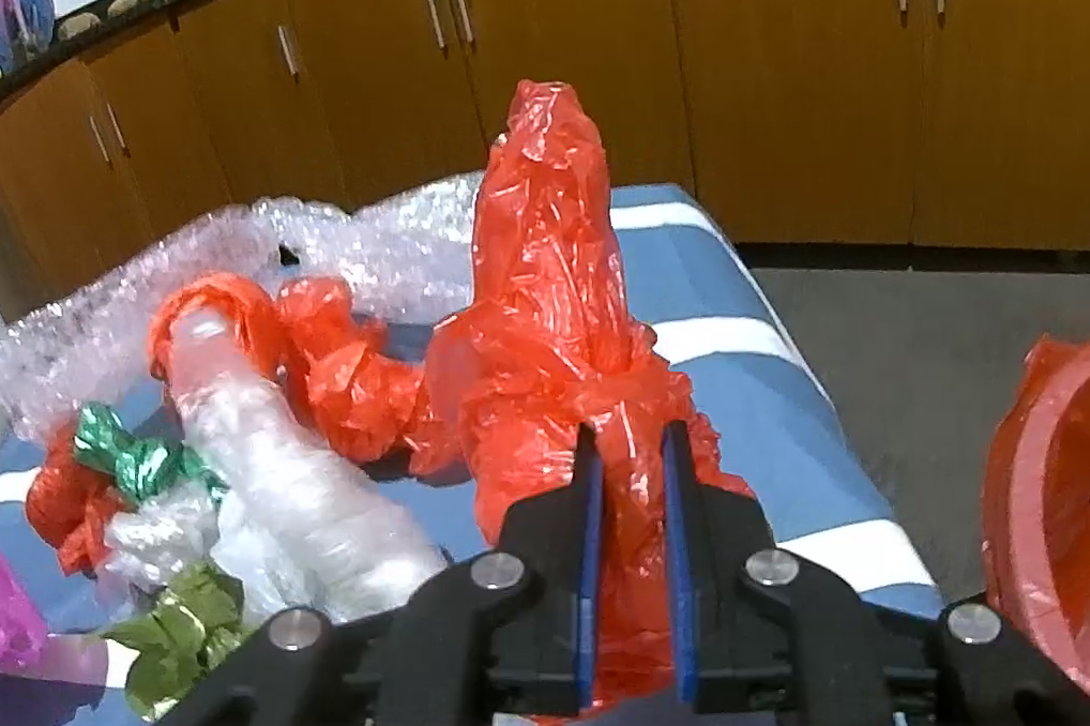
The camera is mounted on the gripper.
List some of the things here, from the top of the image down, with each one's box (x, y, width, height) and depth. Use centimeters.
1. clear plastic bag: [169, 306, 275, 318], 19.2 cm
2. clear plastic bag: [101, 481, 118, 110], 20.4 cm

